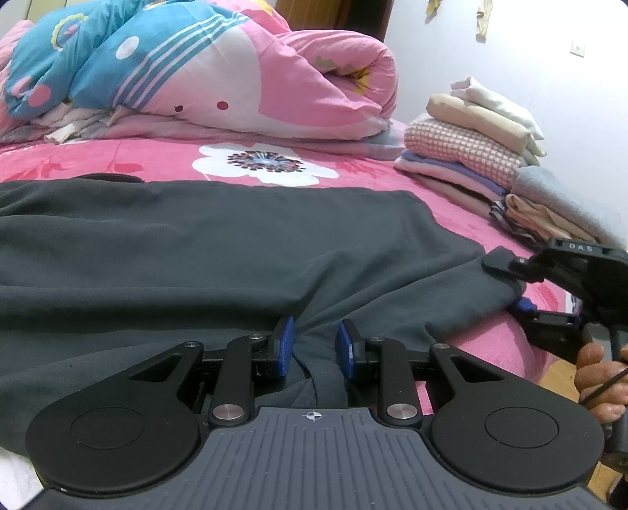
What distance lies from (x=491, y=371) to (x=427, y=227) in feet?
0.739

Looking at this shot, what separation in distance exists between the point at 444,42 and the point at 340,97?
1.531m

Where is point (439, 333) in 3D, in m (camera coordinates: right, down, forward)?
(0.075, 0.046, 0.163)

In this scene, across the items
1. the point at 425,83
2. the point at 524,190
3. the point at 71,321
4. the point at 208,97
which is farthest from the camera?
the point at 425,83

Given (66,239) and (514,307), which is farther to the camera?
(514,307)

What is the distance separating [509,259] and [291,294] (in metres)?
0.193

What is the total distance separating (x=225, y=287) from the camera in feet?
0.469

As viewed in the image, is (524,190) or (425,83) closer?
(524,190)

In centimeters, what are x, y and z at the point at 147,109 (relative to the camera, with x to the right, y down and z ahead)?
(-32.9, -29.2, 45.9)

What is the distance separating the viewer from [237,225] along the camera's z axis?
200mm

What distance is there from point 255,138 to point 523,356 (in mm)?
555

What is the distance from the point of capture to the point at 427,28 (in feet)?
4.624

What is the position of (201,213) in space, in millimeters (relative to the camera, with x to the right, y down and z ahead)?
(-79, -31, 195)

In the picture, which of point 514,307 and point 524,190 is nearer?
point 514,307

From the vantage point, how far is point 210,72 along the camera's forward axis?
415 mm

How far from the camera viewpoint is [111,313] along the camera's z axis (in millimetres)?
110

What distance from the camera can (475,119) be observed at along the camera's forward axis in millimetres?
452

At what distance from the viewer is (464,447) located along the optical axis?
46mm

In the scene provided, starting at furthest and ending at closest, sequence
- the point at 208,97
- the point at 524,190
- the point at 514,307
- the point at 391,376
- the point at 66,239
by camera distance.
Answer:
the point at 208,97 → the point at 524,190 → the point at 514,307 → the point at 66,239 → the point at 391,376

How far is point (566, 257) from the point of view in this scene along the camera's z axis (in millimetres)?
156

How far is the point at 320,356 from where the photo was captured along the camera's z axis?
0.135 metres

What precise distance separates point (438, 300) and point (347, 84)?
629mm
